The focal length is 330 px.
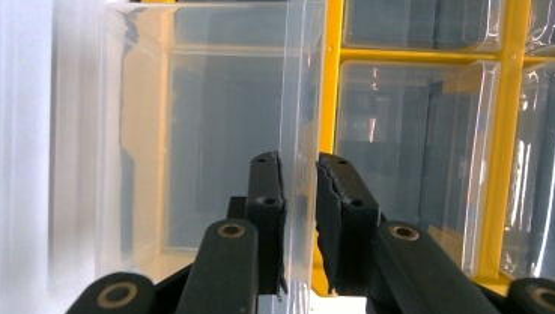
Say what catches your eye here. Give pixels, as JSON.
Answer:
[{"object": "clear drawer", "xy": [203, 135]}]

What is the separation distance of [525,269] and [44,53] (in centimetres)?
25.3

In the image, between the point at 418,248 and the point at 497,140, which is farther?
the point at 497,140

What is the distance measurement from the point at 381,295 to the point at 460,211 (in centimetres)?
14.3

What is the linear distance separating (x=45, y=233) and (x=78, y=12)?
0.095 m

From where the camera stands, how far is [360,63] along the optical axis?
18.5cm

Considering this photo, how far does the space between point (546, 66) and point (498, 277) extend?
0.113 meters

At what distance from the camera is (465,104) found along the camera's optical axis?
0.609 feet

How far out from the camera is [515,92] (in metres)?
0.171

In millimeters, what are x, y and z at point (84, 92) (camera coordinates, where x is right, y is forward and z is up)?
(-86, 142, 29)

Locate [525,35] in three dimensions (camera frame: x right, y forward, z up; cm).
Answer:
(12.7, 17.1, 6.3)

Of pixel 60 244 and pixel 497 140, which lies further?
pixel 497 140

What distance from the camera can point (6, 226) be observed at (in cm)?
11.1

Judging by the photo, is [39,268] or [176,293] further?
[39,268]

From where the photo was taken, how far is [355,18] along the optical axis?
0.603 ft

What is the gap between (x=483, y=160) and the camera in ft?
0.577

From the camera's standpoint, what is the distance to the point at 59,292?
14.0cm

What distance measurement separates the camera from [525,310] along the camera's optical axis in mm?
55
